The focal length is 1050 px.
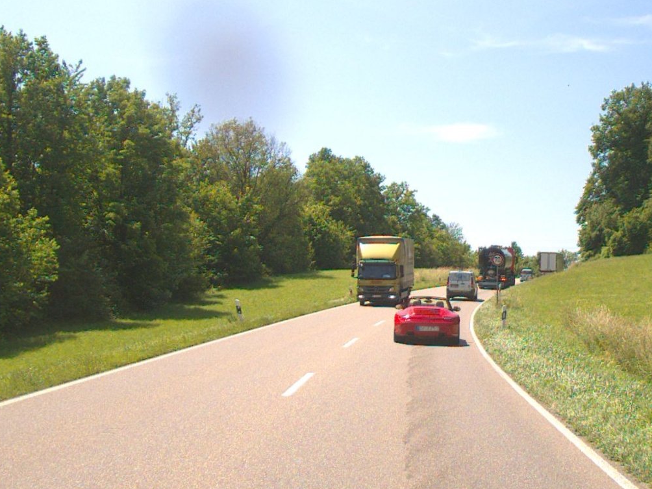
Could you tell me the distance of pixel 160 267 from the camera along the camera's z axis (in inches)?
2714

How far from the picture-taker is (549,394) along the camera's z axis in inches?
590

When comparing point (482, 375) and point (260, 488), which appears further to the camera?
point (482, 375)

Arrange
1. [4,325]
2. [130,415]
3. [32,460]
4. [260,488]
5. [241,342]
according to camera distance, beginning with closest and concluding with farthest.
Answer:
[260,488] < [32,460] < [130,415] < [241,342] < [4,325]

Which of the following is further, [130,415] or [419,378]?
[419,378]

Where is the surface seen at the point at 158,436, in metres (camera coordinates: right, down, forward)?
(-1.75, 1.91, 11.12)

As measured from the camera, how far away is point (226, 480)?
8538 millimetres

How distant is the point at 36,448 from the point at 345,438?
3038mm

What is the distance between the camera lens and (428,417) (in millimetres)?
12841

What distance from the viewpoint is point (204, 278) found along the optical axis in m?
80.3

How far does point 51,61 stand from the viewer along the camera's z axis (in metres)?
67.1

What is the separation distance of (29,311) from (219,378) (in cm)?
4322

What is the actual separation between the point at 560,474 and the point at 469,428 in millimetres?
3043

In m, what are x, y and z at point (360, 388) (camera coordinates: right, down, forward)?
(0.55, 2.17, 16.60)

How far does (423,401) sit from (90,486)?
6967 millimetres

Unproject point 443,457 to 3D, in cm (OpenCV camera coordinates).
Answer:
(110, 190, 971)

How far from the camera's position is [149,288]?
69.4 metres

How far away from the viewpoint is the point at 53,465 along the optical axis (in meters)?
9.27

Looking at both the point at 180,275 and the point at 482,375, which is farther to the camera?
the point at 180,275

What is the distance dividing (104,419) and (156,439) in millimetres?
1820

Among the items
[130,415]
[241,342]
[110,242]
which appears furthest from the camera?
[110,242]

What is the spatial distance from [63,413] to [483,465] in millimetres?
6004

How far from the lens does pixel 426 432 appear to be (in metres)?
11.4
